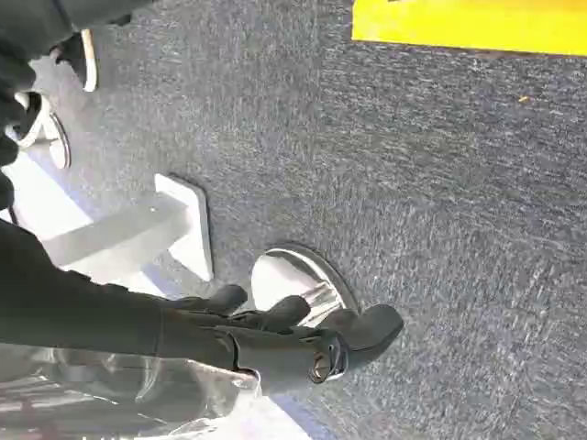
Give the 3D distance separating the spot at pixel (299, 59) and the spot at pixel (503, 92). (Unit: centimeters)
32.6
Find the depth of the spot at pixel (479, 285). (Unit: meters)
0.570
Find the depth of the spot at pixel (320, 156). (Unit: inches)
27.6
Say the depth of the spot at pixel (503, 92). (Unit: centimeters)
48.2
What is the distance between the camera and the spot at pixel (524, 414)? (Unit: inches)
22.8
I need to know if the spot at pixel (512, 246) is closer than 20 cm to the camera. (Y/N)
N
